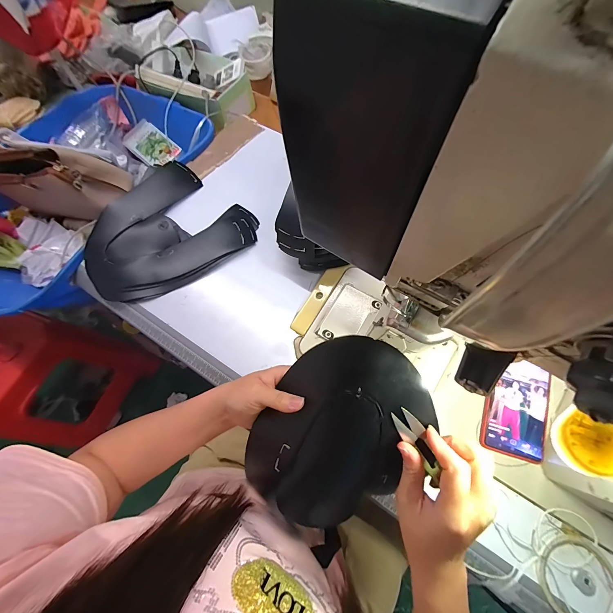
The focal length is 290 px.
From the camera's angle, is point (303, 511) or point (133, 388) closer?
point (303, 511)

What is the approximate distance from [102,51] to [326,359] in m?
1.14

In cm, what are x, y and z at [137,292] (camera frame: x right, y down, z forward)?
(-29.3, -2.4, 50.3)

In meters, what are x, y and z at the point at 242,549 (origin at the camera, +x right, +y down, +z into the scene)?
(-0.057, 0.217, 0.258)

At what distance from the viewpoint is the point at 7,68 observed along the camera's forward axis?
0.69 m

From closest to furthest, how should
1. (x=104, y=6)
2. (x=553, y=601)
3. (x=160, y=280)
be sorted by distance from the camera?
(x=553, y=601) < (x=160, y=280) < (x=104, y=6)

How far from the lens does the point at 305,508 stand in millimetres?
264

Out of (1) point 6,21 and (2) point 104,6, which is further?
(2) point 104,6

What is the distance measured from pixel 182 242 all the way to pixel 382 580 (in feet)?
2.19

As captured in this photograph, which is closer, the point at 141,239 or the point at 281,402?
the point at 281,402

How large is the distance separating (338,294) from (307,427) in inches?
10.14

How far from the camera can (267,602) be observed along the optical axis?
0.767ft

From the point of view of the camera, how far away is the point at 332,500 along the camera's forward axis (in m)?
0.27

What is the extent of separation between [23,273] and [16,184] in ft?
0.65

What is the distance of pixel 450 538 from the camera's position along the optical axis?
218 mm

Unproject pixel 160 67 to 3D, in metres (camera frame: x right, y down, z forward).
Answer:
(-0.388, -0.637, 0.773)

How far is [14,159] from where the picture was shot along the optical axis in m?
0.56

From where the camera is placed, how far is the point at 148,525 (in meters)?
0.24

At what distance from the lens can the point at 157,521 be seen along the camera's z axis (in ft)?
0.80

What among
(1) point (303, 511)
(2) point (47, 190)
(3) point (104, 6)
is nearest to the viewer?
(1) point (303, 511)

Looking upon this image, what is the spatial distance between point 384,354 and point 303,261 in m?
0.30

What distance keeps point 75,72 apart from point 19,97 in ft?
0.50

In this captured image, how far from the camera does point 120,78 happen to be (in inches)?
31.50
